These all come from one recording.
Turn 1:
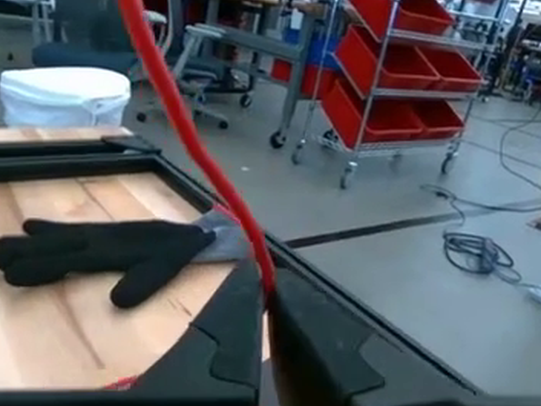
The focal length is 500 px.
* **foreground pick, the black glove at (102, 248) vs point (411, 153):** the black glove at (102, 248)
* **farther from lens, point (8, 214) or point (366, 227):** point (366, 227)
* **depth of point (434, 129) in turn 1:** 3.4 m
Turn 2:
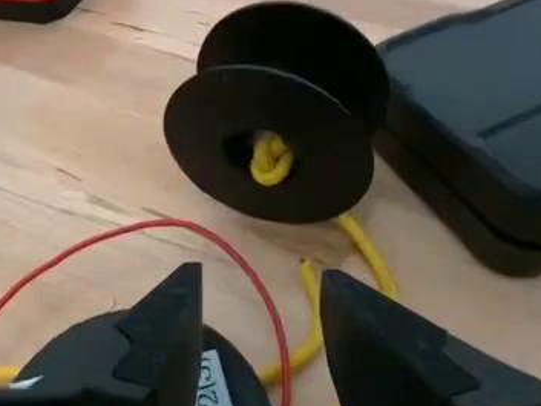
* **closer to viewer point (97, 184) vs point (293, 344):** point (293, 344)
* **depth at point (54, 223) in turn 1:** 0.4 m
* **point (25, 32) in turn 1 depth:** 4.9 m
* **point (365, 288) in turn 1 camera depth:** 2.0 m
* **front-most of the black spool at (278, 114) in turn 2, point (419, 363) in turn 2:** point (419, 363) in turn 2
